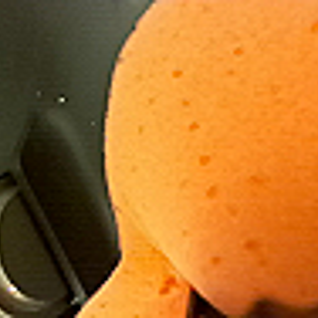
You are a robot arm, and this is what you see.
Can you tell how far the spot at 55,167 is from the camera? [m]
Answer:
The spot at 55,167 sits about 0.27 meters away.
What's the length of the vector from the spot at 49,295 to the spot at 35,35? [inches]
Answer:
It's about 9 inches.
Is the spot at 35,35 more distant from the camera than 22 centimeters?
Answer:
yes
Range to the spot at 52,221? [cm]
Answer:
I'd say 25 centimeters.
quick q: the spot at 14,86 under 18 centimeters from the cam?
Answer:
no
